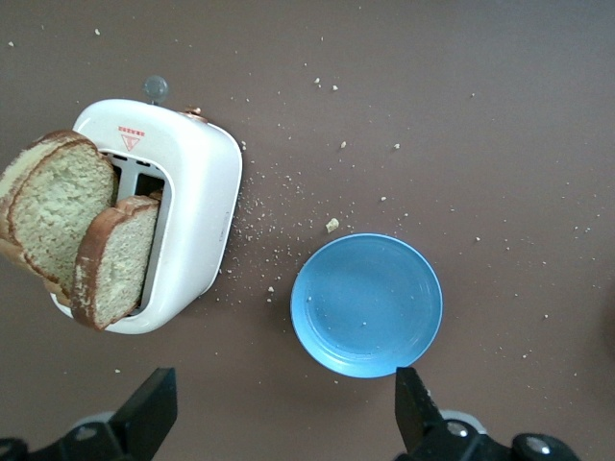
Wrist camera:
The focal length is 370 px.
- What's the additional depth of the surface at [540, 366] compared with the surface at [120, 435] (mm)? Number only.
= 399
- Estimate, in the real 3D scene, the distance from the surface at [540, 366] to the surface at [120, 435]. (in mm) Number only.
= 560
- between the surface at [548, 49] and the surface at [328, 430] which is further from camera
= surface at [328, 430]
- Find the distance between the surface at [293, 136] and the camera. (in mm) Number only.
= 478
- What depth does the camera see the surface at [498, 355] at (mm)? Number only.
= 510
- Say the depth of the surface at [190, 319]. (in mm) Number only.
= 522
